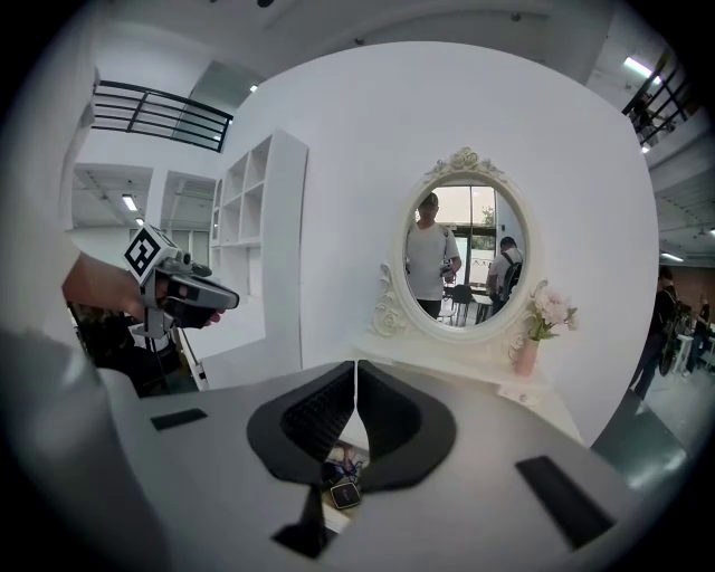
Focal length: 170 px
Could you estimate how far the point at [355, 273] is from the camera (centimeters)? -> 79.5cm.
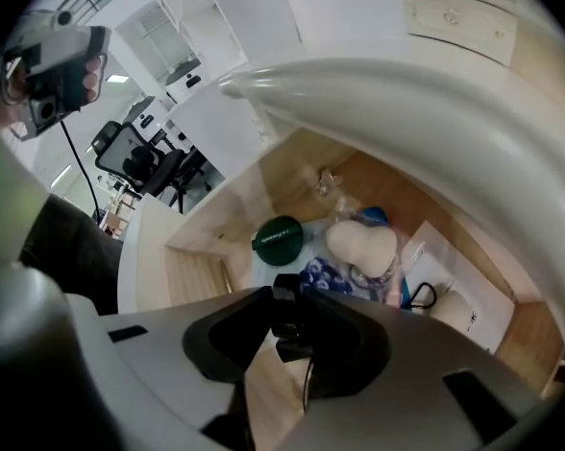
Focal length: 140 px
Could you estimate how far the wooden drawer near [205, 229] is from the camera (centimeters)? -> 13.9cm.
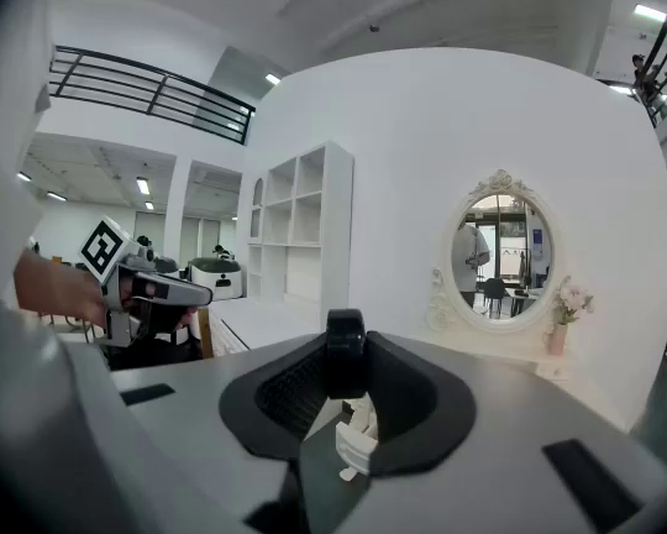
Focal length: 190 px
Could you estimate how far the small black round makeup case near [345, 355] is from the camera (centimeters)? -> 9.8cm.
